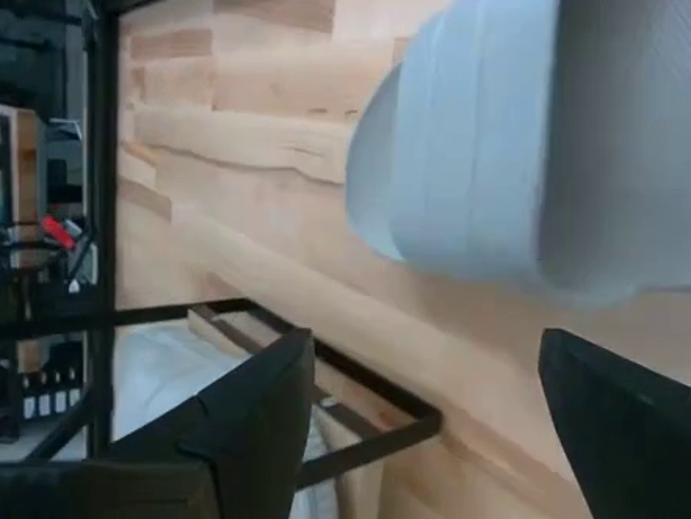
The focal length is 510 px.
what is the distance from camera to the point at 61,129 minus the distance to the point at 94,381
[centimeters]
It's 91.3 cm deeper.

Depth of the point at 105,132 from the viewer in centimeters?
I'd estimate 65.6 cm.

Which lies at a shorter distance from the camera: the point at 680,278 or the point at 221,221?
The point at 680,278, by the look of it.

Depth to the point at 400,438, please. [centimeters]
About 21.7 cm.

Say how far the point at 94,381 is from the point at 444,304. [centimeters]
Straight line: 64.1 cm.

